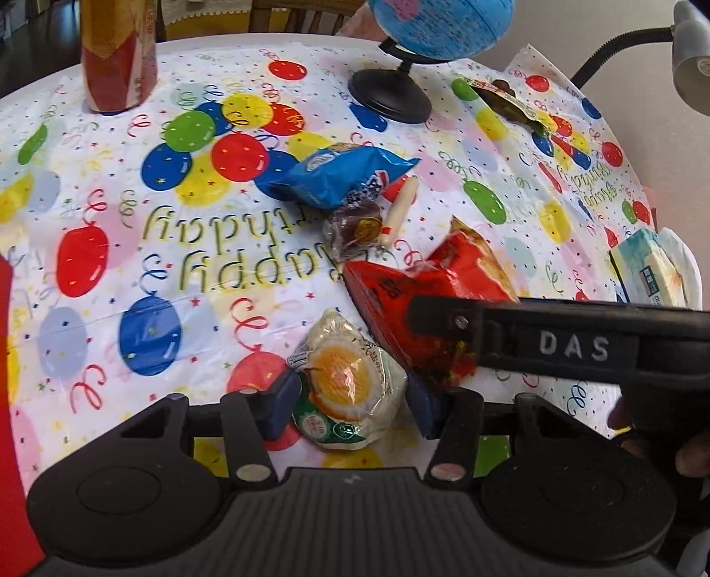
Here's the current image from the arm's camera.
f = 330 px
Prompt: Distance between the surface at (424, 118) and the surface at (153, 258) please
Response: 296 mm

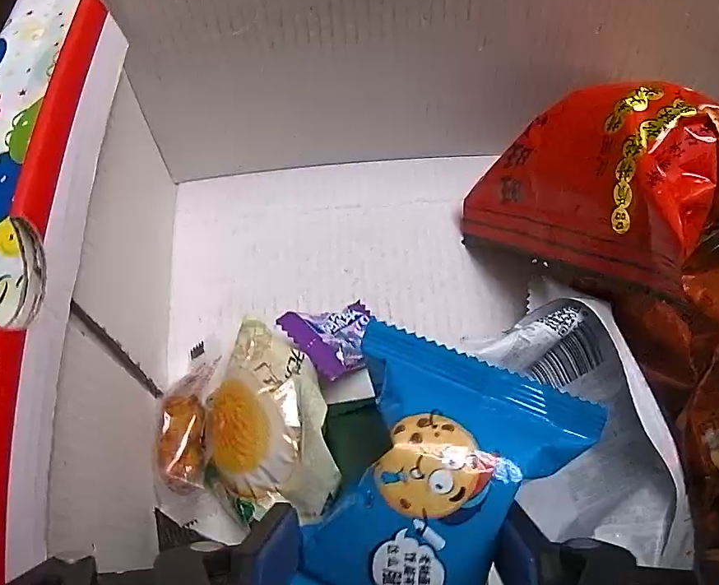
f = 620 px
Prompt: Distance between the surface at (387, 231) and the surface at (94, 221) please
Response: 118 mm

